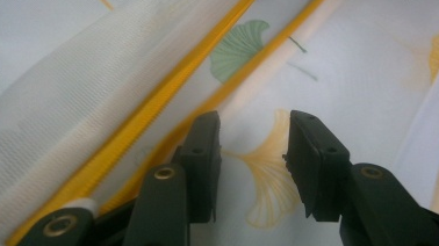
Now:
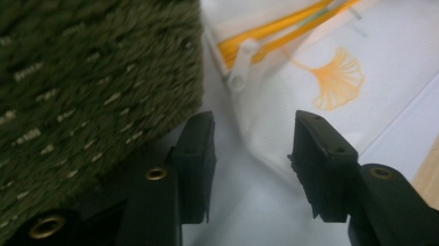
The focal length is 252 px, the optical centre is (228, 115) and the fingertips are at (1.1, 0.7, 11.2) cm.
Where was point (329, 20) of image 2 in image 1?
[262, 64]
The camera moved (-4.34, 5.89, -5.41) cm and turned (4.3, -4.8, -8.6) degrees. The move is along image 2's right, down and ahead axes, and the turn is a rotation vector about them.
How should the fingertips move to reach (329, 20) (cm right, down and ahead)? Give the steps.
In image 1: (262, 64)
Lens distortion: small
Corrected for the turn = (262, 64) rotated by (-4.3, 4.8, 8.6) degrees = (289, 90)
Parallax in y = 90 - 20 = 70 px
Pixels from centre = 90 - 115 = -25 px
Depth = (focal length * move down - pixels from centre * move ahead) / parallax = (252 * 5.89 - (-25) * (-5.41)) / 70 = (1484.28 - 135.25) / 70 = 1349.03 / 70 = 19.3 cm
Right of the camera = (x - centre x) * depth / focal length = (329 - 228) * 19.3 / 252 = 7.7 cm
Down from the camera = (y - centre y) * depth / focal length = (20 - 115) * 19.3 / 252 = -7.3 cm
Offset = (right, down, depth) - fingertips = (7.7, -7.3, 19.3) - (1.1, 0.7, 11.2) = (6.6, -8.0, 8.1) cm
Would closing now pinch that exact spot? no
